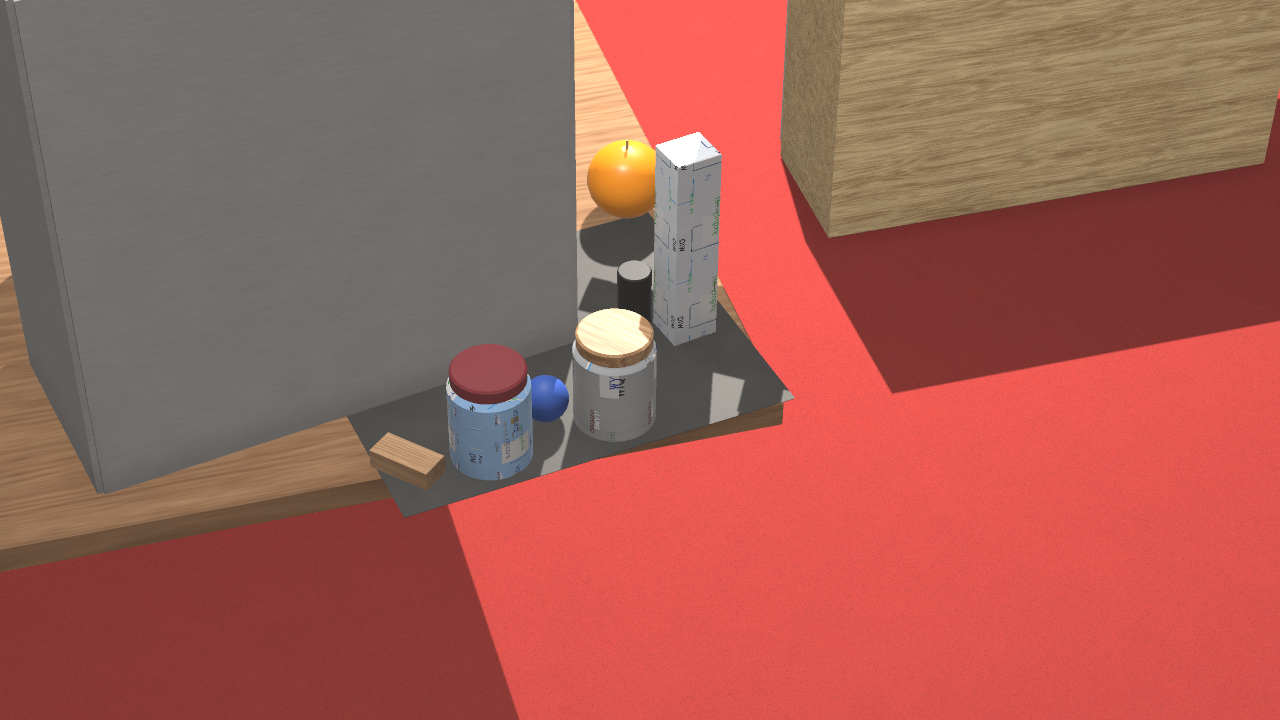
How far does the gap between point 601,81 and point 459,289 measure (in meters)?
0.530

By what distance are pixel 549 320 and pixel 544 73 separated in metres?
0.273

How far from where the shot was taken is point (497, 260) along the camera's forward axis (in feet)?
7.107

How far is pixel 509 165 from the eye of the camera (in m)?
2.108

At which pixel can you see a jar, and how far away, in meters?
[614,375], 2.105 meters

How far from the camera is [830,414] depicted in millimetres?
3128

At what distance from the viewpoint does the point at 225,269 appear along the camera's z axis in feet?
6.644

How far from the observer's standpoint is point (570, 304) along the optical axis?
2242 millimetres

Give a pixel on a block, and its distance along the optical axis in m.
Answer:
(407, 461), 2.111 m

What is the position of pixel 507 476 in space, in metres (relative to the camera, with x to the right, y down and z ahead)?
(-0.117, 0.103, 2.116)

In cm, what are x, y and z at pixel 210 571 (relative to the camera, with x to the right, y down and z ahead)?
(-51.9, 25.6, 289.8)

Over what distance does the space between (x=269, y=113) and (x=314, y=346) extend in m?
0.253

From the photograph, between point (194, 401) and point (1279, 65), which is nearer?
point (194, 401)

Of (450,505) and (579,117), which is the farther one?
(450,505)

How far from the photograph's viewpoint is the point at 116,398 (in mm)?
2049

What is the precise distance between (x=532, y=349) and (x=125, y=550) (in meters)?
0.888

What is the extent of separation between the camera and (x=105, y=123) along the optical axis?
1.885 metres

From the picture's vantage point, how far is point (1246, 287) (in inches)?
131.60

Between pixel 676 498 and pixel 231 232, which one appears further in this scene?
pixel 676 498
